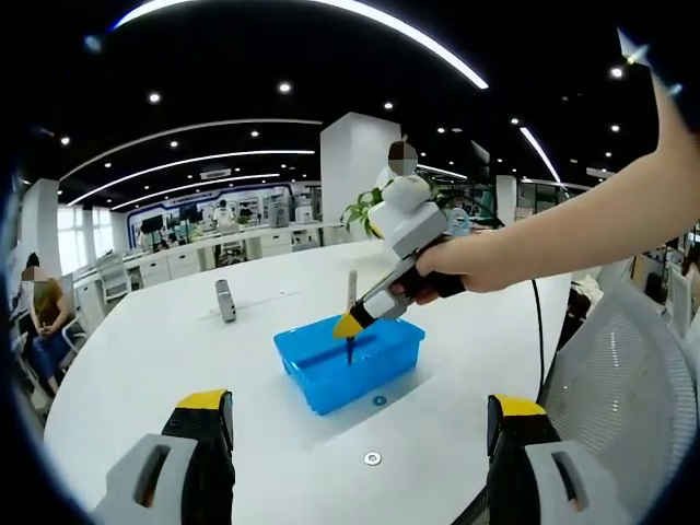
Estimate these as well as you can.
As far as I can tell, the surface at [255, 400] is 237 mm from the camera.
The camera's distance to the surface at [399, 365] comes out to 280 mm.
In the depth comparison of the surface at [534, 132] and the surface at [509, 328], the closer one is the surface at [509, 328].
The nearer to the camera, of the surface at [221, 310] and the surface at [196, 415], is the surface at [196, 415].
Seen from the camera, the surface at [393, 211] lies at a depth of 222 mm.
